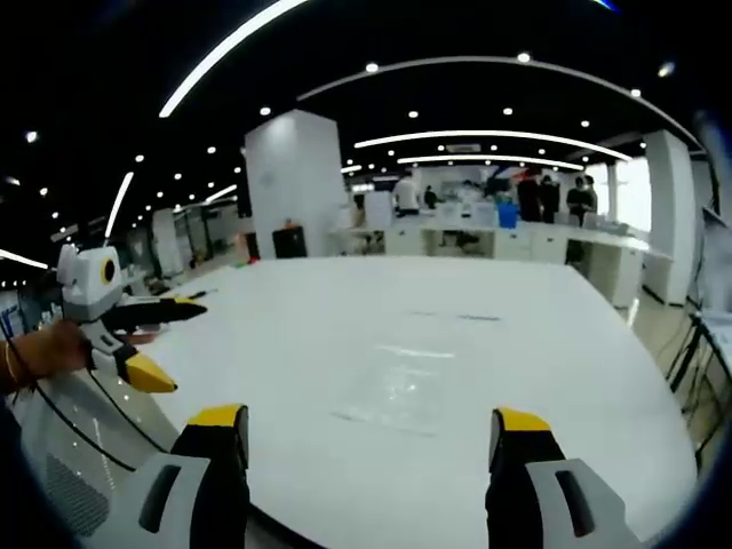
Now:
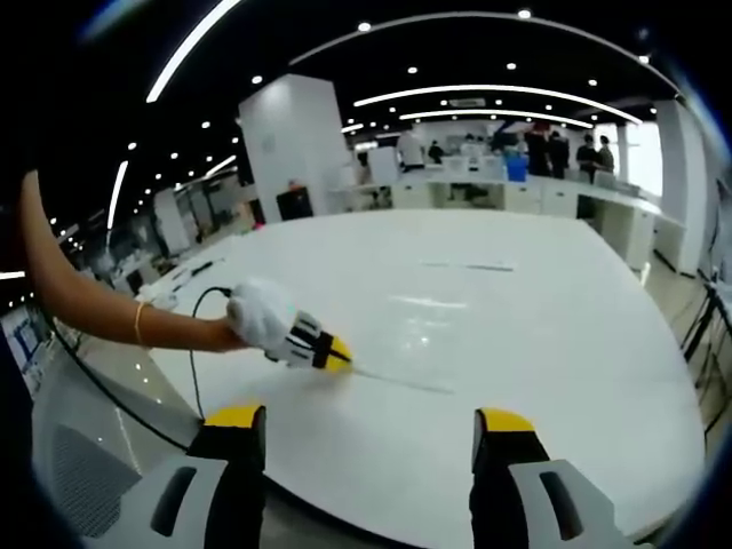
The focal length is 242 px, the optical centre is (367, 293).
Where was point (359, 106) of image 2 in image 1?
[359, 148]
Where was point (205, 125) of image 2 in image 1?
[210, 150]
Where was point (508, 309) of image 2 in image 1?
[494, 357]
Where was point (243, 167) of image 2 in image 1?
[242, 198]
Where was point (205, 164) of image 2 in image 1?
[206, 189]
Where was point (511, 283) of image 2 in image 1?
[498, 331]
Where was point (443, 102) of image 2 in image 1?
[440, 147]
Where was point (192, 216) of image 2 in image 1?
[188, 241]
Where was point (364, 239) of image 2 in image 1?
[356, 284]
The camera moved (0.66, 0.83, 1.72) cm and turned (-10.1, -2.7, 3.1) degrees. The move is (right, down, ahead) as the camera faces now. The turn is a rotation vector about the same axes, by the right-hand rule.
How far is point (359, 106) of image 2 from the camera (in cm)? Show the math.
Match in image 1: (359, 148)
Lens distortion: too large to triangulate
Depth by eye: about 376.6 cm
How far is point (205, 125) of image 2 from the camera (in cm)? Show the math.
Match in image 1: (210, 150)
Lens distortion: too large to triangulate
Depth by eye: about 251.6 cm
